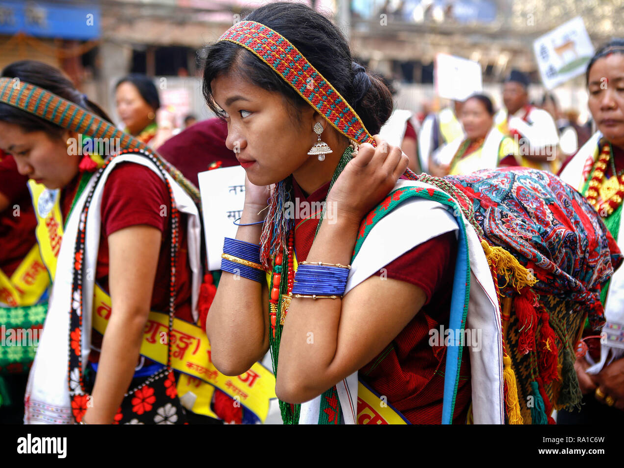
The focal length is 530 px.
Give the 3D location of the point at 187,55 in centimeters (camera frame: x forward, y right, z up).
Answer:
(1370, -325, 465)

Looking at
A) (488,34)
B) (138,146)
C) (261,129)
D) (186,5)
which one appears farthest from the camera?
(488,34)

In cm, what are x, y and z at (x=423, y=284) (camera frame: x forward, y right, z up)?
(118, 25, -11)

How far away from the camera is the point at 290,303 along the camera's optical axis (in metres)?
1.31

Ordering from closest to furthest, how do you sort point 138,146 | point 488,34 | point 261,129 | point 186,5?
point 261,129
point 138,146
point 186,5
point 488,34

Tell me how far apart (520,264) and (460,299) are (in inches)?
10.3

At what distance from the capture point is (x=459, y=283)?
1.25m

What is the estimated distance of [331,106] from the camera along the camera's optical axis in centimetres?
131

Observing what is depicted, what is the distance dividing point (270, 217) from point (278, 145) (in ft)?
0.92

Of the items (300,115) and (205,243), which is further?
(205,243)

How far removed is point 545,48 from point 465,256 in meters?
4.79

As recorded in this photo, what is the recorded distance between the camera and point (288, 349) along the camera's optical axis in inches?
48.9

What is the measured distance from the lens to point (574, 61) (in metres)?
5.07

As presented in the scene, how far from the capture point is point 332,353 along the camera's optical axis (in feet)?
3.90

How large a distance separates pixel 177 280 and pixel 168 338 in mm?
230

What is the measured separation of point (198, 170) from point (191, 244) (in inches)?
20.2

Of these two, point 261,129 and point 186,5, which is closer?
point 261,129

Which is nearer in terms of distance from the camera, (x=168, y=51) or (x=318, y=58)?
(x=318, y=58)

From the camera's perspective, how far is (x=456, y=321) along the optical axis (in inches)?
49.3

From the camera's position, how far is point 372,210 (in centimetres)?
128

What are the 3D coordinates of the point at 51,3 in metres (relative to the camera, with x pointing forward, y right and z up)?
(11.19, -5.55, 4.91)

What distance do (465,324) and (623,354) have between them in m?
1.30

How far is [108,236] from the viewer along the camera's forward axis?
190 cm
